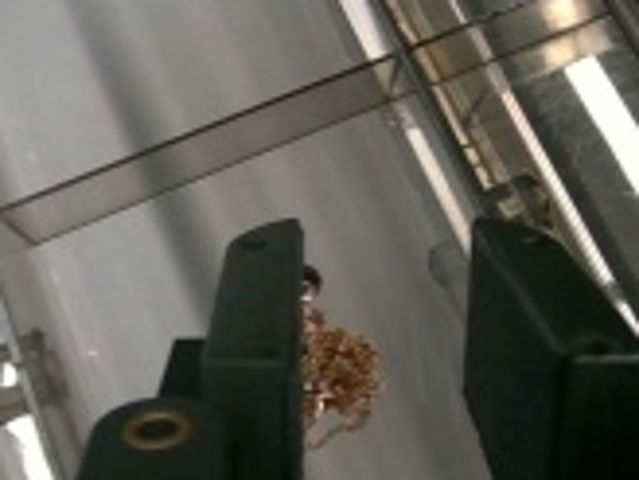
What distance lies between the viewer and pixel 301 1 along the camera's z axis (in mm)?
229

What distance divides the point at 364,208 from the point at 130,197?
5.8 cm

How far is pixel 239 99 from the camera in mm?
219

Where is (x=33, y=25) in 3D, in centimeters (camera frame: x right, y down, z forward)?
(-7.5, -5.6, 22.0)

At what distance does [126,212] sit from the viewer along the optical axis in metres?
0.207

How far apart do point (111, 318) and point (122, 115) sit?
0.052 meters

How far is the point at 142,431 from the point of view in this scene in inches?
2.76

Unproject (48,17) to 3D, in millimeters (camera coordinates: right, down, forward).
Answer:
(-71, -58, 221)

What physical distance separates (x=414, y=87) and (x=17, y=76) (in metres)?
0.101

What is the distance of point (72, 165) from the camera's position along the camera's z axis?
0.210 metres

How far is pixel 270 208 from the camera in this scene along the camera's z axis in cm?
21.1

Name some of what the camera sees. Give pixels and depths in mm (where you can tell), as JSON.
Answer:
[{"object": "gold chain", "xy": [340, 380]}, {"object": "pulled-out drawer", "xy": [75, 13], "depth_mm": 222}]

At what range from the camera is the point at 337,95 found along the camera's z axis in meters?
0.221

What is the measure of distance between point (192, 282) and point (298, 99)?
0.055m

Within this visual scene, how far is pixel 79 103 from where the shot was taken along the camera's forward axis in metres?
0.215
